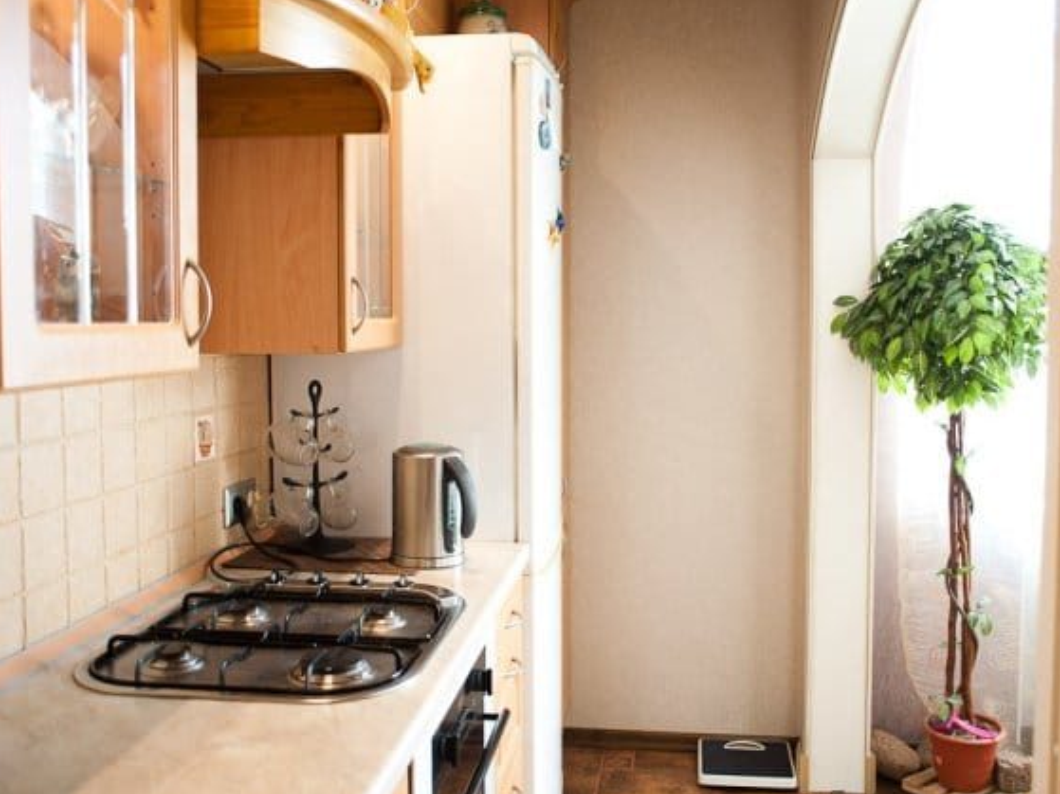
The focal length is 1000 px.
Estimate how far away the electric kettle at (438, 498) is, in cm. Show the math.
Endpoints: (433, 443), (433, 569)
Physical size ≈ 28.0 cm
Size in the image = 569 - 443 = 126 px
Depth = focal length * physical size / size in the image = 1000 * 28.0 / 126 = 222.2 cm
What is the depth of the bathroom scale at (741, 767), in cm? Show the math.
Endpoints: (696, 761), (796, 765)
Physical size ≈ 33.4 cm
Size in the image = sqrt((796 - 696)^2 + (765 - 761)^2) = 100 px
Depth = focal length * physical size / size in the image = 1000 * 33.4 / 100 = 334.0 cm
